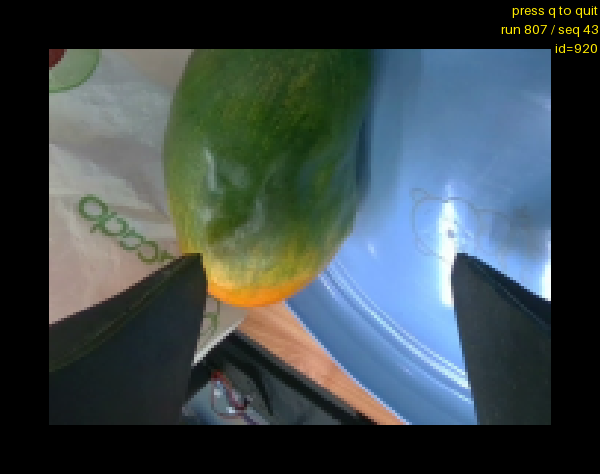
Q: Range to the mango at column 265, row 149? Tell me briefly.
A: I'd say 5.0in.
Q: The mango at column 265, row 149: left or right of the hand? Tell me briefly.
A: Left, no doubt.
